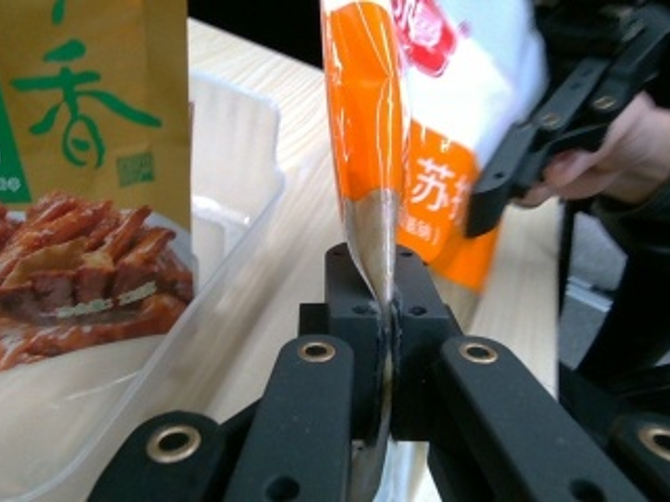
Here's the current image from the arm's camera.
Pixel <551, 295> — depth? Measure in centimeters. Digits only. 35.1
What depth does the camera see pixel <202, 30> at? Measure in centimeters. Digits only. 53.2
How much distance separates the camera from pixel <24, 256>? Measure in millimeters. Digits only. 173
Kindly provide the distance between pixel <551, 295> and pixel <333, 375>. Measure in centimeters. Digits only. 33.0
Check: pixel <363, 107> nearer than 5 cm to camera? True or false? false
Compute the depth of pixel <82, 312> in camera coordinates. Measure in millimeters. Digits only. 205
